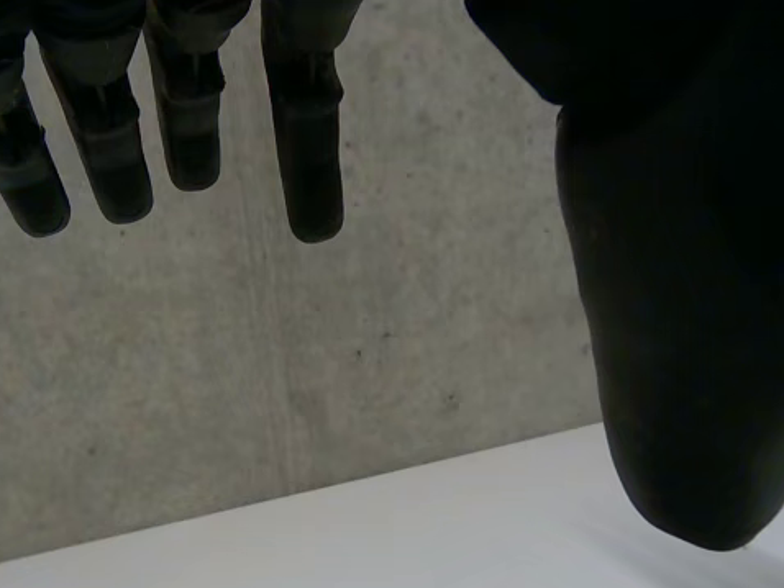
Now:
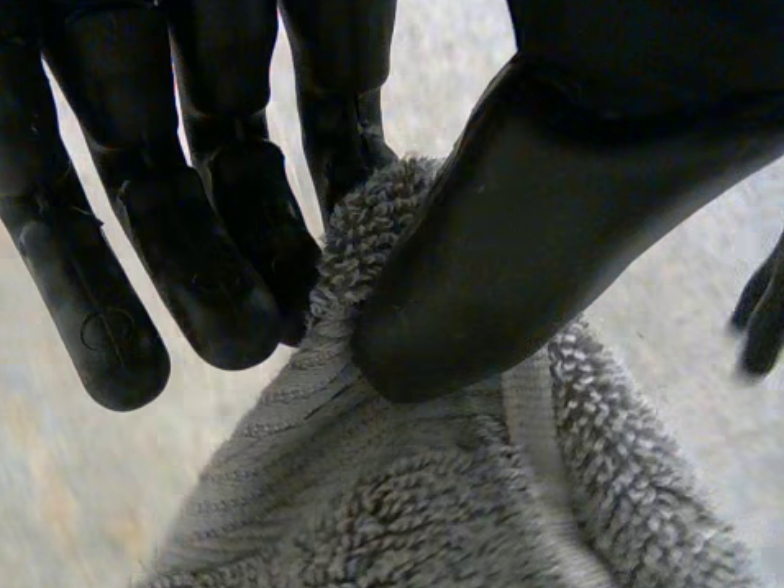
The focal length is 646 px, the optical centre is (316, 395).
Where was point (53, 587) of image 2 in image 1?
out of view
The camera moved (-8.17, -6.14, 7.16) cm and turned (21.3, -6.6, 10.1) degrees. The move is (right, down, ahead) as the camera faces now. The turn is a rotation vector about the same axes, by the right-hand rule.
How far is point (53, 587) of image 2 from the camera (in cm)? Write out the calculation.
Same point in image 1: out of view, so can't triangulate
Depth: about 56.6 cm
